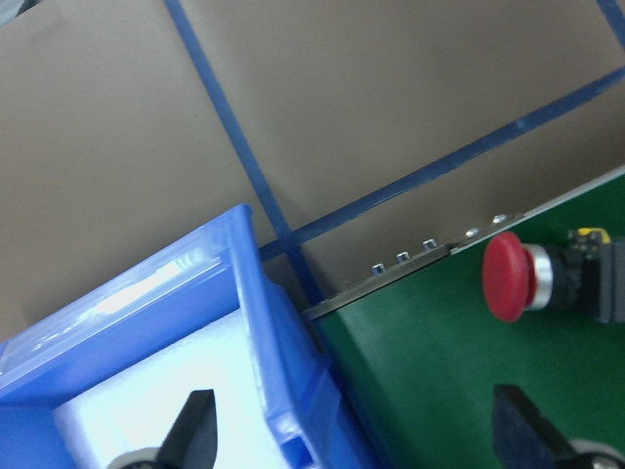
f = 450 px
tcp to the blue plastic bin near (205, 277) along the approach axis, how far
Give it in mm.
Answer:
86 millimeters
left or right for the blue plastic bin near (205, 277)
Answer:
left
